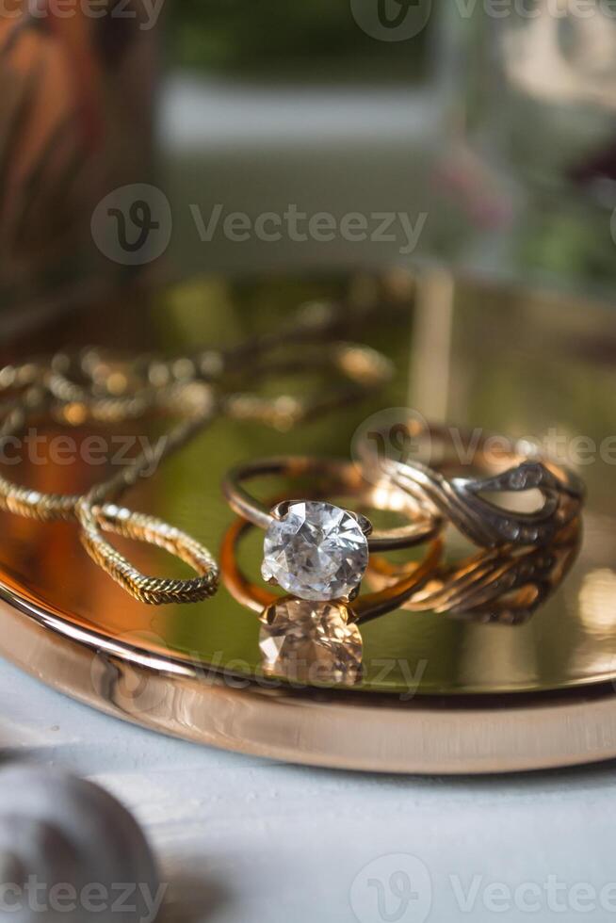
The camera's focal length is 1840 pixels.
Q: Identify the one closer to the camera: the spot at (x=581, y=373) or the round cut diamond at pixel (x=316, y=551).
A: round cut diamond at pixel (x=316, y=551)
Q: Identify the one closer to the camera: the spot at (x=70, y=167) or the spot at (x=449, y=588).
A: spot at (x=449, y=588)
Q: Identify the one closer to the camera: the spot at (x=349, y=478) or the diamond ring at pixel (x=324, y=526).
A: diamond ring at pixel (x=324, y=526)
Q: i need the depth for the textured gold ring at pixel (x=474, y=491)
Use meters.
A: 0.167
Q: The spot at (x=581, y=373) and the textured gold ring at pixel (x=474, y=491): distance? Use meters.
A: 0.049
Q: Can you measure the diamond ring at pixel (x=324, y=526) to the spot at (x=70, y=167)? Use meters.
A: 0.078
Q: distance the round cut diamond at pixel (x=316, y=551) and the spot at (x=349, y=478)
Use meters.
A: 0.028
